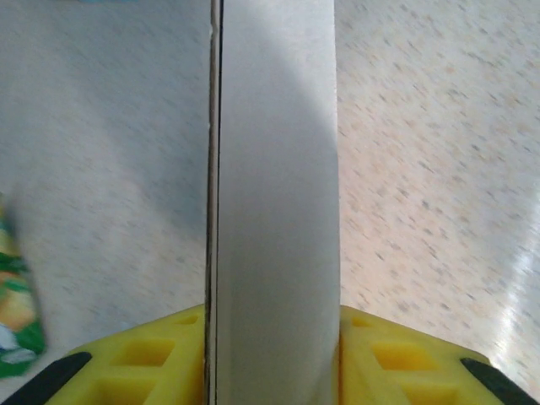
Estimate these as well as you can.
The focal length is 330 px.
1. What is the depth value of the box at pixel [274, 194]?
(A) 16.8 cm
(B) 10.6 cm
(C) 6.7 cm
C
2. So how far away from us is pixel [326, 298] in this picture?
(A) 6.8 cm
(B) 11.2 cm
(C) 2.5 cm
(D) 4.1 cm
A
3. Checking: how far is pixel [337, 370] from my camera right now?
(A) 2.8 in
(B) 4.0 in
A
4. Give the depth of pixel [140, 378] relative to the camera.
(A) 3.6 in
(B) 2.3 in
B
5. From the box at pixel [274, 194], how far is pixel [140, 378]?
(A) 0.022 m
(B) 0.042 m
B
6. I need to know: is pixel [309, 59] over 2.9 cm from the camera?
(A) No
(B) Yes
B
